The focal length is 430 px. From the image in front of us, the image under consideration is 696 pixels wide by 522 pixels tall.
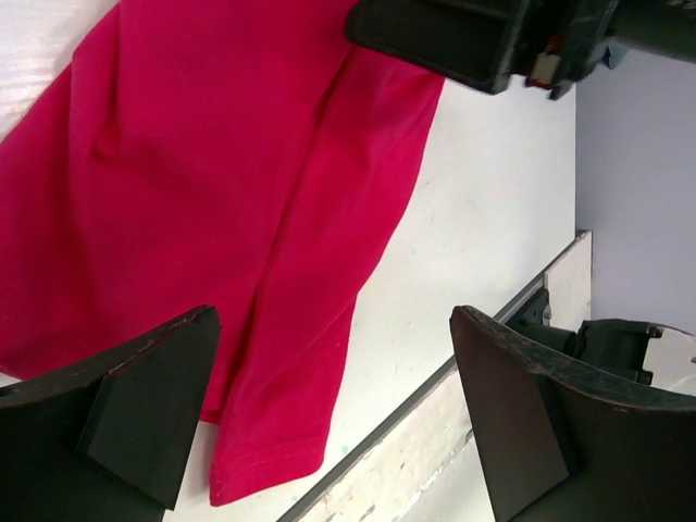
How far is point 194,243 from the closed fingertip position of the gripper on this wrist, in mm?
88

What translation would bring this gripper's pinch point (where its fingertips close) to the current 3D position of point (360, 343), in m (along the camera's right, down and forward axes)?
(0.013, 0.038, 0.157)

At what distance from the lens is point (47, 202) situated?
0.155 m

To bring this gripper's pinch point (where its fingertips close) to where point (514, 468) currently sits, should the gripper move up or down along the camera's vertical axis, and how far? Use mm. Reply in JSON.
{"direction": "down", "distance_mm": 29}

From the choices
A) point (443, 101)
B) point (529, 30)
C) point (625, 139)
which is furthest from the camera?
point (625, 139)

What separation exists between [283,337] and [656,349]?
1.148 feet

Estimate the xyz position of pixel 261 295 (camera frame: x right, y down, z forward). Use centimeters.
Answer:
(-4.8, 1.5, 23.0)

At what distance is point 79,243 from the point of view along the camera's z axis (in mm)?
162

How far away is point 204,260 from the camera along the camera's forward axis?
0.204 m

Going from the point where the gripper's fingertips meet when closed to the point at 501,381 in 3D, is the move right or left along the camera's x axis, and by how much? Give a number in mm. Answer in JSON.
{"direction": "right", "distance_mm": 43}

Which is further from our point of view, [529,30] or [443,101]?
[443,101]

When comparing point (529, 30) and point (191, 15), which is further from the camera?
point (191, 15)

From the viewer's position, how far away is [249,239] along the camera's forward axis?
0.726ft

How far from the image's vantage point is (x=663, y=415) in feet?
0.165

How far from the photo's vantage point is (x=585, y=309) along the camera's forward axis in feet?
2.321

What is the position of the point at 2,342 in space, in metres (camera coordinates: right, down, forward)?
(-0.124, 0.027, 0.150)

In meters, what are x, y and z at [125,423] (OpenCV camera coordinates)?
(-0.048, 0.033, 0.090)

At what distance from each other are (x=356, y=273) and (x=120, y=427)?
197mm

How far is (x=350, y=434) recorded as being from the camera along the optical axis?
0.311m

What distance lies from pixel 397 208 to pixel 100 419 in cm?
24.1

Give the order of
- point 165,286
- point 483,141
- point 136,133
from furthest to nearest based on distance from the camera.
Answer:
point 483,141 → point 165,286 → point 136,133

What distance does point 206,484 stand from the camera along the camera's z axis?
0.226m

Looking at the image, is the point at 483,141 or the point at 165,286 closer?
the point at 165,286

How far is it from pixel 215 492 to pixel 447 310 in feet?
0.809

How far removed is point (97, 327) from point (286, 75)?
0.152m

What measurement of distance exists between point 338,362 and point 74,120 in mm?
193

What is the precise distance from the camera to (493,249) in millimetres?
443
